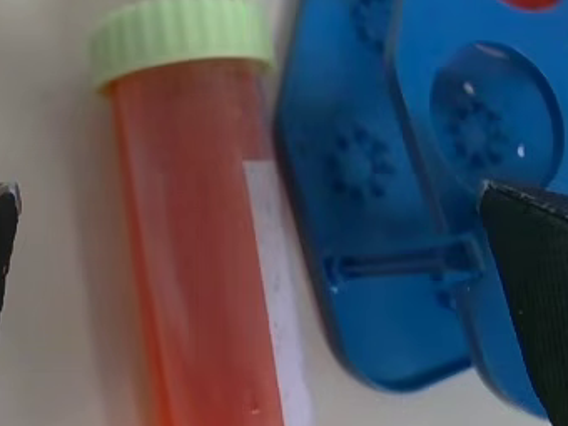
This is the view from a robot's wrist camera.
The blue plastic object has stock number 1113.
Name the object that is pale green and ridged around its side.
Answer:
A cap on a tube
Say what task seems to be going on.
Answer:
Possibly picking up a tube
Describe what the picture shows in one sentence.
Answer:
A clear tube of red contents with a light green ridged cap lies on a pale surface beside a blue plastic object, with dark gripper fingers at the left and right edges.
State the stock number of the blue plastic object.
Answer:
1113
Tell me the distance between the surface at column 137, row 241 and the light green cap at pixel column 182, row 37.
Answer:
1.6 inches
